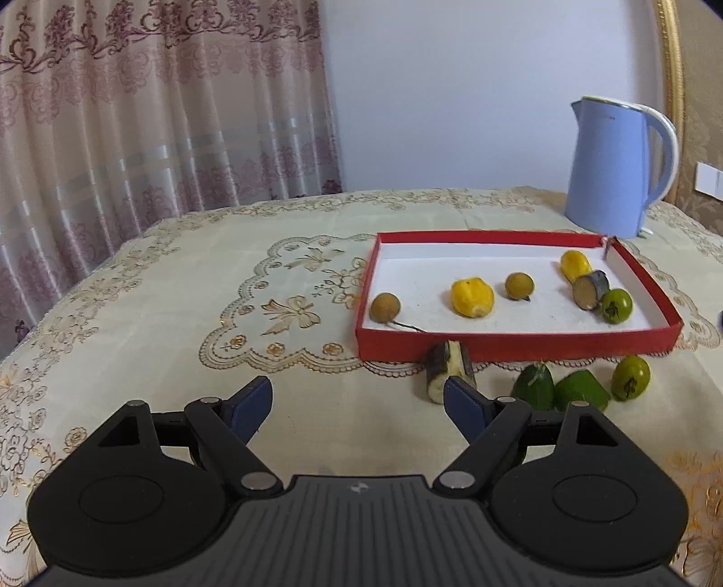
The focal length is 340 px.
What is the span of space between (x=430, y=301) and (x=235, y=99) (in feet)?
3.189

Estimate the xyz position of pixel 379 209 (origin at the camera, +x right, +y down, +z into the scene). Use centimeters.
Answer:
(3.5, -15.9, 57.9)

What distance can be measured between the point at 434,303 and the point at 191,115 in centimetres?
95.6

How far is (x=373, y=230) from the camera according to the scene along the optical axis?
0.510 metres

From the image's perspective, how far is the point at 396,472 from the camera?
0.187m

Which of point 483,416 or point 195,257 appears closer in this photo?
point 483,416

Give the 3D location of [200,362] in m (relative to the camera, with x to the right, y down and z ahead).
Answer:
(-0.148, 0.058, 0.289)

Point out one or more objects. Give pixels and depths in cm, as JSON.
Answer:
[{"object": "cream embroidered tablecloth", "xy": [226, 293], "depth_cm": 38.9}, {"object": "green fruit", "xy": [615, 306], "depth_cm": 25.8}, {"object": "patterned curtain", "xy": [135, 112], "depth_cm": 66.3}, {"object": "light blue kettle", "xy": [614, 167], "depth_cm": 39.3}, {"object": "shallow red tray", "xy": [506, 345], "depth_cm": 24.3}]

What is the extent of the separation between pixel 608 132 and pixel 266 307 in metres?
0.560

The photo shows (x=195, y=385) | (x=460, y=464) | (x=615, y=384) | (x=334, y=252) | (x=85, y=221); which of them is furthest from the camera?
(x=85, y=221)

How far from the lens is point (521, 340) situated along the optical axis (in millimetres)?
237

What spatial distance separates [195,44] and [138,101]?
10.10 inches

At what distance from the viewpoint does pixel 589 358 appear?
0.240 m

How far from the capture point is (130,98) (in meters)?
0.636

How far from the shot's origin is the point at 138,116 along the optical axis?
0.674 metres

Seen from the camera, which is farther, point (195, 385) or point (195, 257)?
point (195, 257)

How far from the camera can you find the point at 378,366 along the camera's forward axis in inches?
10.65

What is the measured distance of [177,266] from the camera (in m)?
0.479
